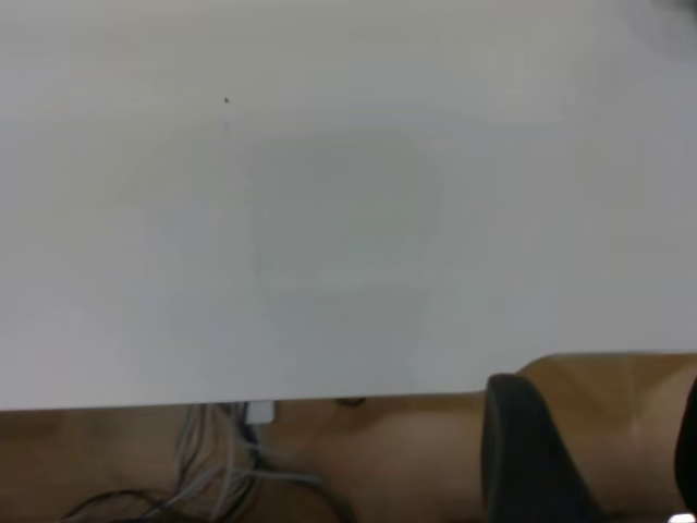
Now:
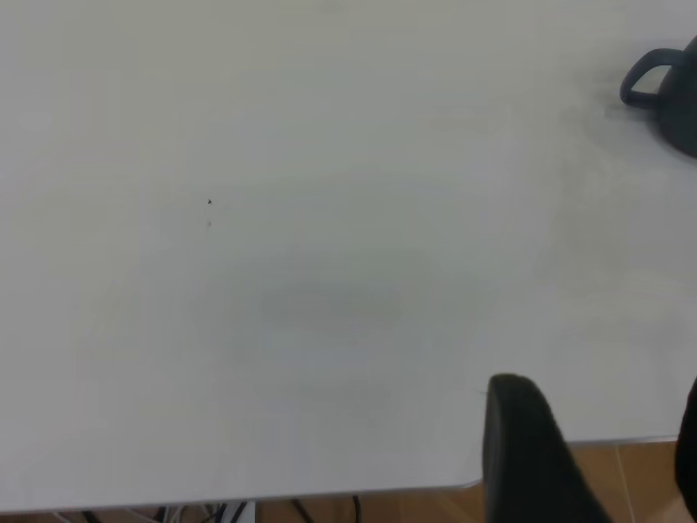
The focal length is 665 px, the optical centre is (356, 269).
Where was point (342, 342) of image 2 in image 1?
[358, 253]
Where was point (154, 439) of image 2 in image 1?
[177, 344]
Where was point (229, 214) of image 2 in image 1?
[241, 115]
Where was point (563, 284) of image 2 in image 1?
[585, 195]
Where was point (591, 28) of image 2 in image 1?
out of view
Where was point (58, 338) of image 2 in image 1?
[76, 244]
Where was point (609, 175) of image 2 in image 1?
[643, 75]
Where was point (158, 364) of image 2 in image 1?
[177, 272]
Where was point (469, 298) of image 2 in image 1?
[488, 208]
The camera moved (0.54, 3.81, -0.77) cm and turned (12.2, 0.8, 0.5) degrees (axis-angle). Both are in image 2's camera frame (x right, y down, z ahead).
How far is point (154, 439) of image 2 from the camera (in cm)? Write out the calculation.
In image 1: (177, 344)
Lens distortion: small
Without the rotation = (177, 344) rotated by (-12.2, -0.8, -0.5) degrees = (159, 496)
Disparity in y = 496 − 439 = 57 px
Pixels from centre = 496 − 269 = 227 px
Depth = (focal length × move down − pixels from centre × move ahead) / disparity = (665 × 3.81 − 227 × (-0.77)) / 57 = (2533.65 − (-174.79)) / 57 = 2708.44 / 57 = 47.5 cm
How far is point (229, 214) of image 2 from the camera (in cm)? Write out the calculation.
In image 1: (241, 115)
Lens distortion: small
Without the rotation = (241, 115) rotated by (-12.2, -0.8, -0.5) degrees = (234, 260)
Disparity in y = 260 − 214 = 46 px
Pixels from centre = 260 − 269 = -9 px
Depth = (focal length × move down − pixels from centre × move ahead) / disparity = (665 × 3.81 − (-9) × (-0.77)) / 46 = (2533.65 − 6.93) / 46 = 2526.72 / 46 = 54.9 cm
